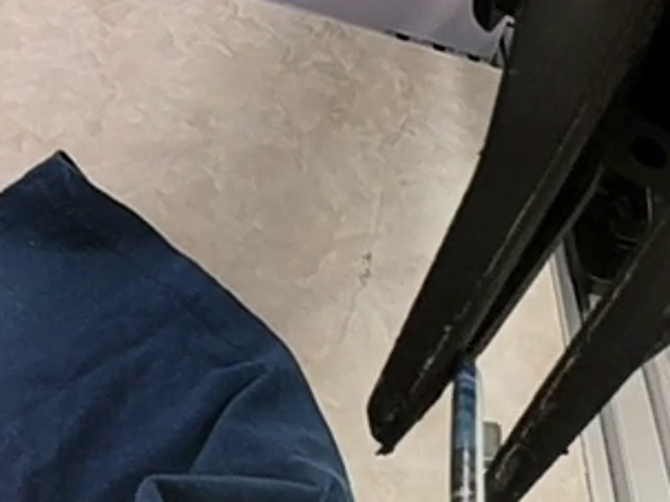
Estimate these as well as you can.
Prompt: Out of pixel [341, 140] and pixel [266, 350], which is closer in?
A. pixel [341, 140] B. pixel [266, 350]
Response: B

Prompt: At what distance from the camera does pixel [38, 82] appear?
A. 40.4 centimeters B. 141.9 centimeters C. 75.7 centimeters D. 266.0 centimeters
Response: A

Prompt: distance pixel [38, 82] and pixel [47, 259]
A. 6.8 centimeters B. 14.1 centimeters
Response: B

